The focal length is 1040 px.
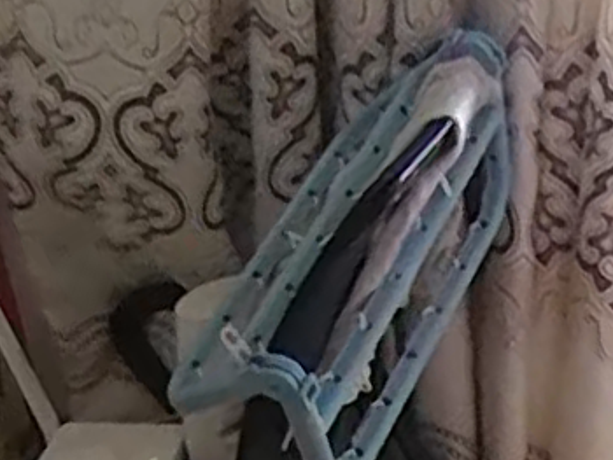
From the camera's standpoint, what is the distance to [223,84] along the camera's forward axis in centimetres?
97.3

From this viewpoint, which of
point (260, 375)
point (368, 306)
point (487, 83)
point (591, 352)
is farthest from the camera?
point (591, 352)

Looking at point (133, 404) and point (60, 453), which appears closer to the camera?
point (60, 453)

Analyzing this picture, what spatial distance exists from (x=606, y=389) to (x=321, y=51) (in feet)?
1.317

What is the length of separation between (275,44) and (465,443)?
425 millimetres

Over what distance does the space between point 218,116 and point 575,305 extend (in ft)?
1.202

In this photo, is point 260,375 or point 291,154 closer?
point 260,375

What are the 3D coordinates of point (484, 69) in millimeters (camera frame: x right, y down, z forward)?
(126, -115, 769)

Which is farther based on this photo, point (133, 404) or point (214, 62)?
point (133, 404)

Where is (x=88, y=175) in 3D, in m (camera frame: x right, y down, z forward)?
(-0.206, -0.052, 0.973)

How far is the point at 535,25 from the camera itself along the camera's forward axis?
34.11 inches

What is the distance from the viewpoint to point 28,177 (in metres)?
0.983

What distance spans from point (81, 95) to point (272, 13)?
18.8 centimetres

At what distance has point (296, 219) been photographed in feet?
2.670

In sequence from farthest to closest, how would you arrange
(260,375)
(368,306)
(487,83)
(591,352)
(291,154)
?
(291,154) > (591,352) > (487,83) > (368,306) > (260,375)

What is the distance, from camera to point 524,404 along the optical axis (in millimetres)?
975

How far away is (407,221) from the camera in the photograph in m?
0.694

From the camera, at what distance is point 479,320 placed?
0.966m

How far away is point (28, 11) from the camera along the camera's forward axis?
89.2 centimetres

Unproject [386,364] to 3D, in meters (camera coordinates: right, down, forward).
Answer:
(0.057, 0.097, 0.752)

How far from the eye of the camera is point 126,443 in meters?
1.030

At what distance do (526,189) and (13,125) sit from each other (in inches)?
18.24

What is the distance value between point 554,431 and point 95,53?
21.23 inches
